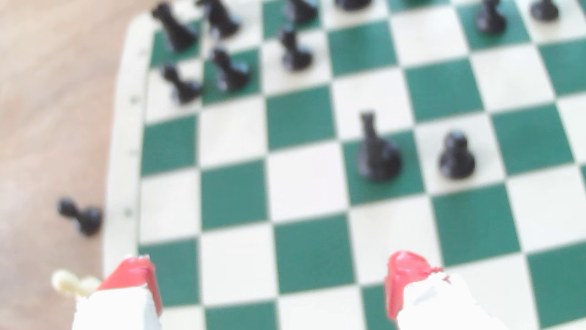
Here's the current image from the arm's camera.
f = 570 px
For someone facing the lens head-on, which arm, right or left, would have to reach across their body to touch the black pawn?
right
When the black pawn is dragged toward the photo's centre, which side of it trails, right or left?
right
